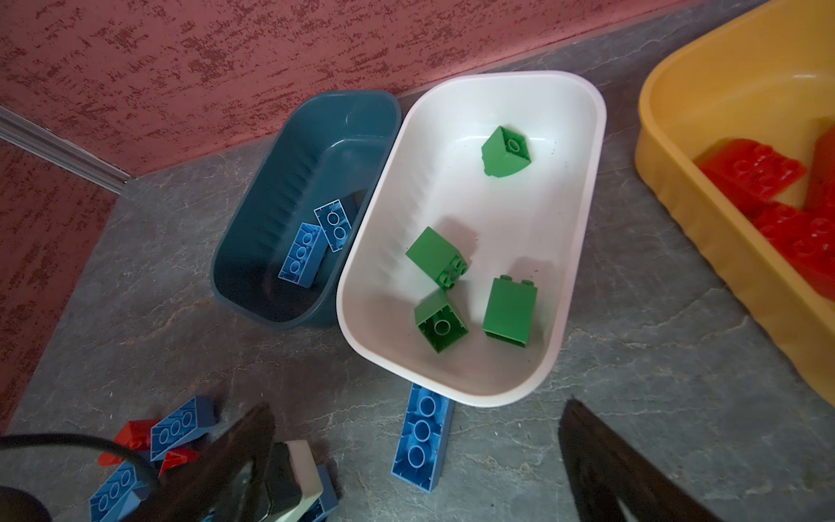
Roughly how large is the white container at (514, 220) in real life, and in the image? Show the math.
Physical size ~ 24.5 cm
Edge pixels: (433, 391), (501, 73)
Size in the image = sqrt((501 - 433)**2 + (391 - 73)**2) = 325 px
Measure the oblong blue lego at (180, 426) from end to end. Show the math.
Physical size ~ 7.4 cm
Edge pixels: (150, 445), (213, 406)
Size in the image = sqrt((213 - 150)**2 + (445 - 406)**2) = 74 px
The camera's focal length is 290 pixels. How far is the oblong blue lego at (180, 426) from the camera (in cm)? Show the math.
Distance from the camera = focal length * physical size / size in the image = 290 * 7.4 / 74 = 29.0 cm
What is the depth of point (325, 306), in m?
0.246
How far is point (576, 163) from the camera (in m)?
0.250
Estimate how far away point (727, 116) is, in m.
0.231
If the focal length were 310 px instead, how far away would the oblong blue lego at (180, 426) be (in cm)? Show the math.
Distance from the camera = focal length * physical size / size in the image = 310 * 7.4 / 74 = 31.0 cm
